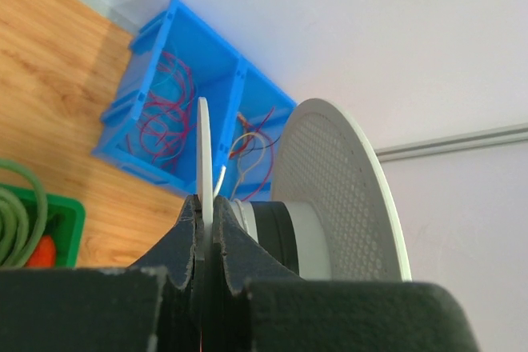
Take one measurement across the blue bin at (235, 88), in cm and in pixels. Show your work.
Real span: about 25.4 cm
Opposite edges: (134, 174), (235, 50)
Span in pixels = sqrt((235 - 134)^2 + (174 - 50)^2) = 160 px
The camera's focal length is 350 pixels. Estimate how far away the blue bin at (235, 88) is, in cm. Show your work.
Depth = focal length * real span / span in pixels = 350 * 25.4 / 160 = 55.6 cm
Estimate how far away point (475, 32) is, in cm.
49.3
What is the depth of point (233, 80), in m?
0.552
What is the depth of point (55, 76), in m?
0.472
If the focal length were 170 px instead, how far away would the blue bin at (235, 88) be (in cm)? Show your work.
Depth = focal length * real span / span in pixels = 170 * 25.4 / 160 = 27.0 cm
